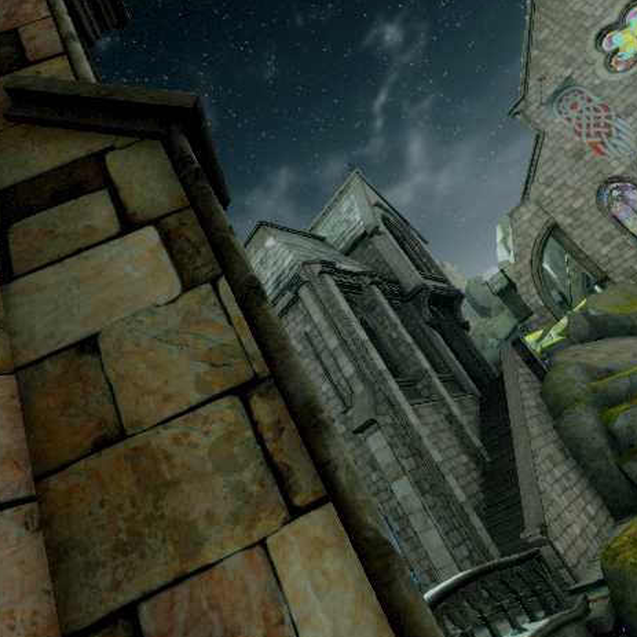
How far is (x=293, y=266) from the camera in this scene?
18154mm

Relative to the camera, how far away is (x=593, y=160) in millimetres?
25143

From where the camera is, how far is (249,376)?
59.2 inches

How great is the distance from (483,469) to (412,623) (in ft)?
53.3

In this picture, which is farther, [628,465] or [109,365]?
[628,465]

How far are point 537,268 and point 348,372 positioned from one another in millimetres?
16897

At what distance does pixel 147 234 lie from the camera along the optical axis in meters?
1.83

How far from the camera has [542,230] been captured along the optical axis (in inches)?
1041

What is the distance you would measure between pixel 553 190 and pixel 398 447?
66.6 ft

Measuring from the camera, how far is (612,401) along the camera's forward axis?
15972 millimetres

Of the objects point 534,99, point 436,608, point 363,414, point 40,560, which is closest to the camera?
point 40,560

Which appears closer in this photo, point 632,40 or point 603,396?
point 603,396

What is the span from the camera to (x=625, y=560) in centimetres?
859

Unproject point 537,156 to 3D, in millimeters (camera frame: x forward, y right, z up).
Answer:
(26921, 12755, 9438)

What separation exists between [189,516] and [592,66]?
32.0 m

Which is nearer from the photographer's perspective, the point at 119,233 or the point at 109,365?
the point at 109,365

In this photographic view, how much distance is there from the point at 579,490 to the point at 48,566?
16314 millimetres

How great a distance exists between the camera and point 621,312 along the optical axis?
68.5ft

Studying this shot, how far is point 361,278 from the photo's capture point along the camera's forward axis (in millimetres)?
19690

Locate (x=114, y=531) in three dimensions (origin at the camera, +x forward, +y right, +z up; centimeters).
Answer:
(128, -62, -65)

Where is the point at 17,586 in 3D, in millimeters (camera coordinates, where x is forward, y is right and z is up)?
(1164, -847, -754)

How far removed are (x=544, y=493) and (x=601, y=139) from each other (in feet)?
69.4

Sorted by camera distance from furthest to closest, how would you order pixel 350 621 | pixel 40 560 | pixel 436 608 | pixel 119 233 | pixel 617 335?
pixel 617 335
pixel 436 608
pixel 119 233
pixel 40 560
pixel 350 621
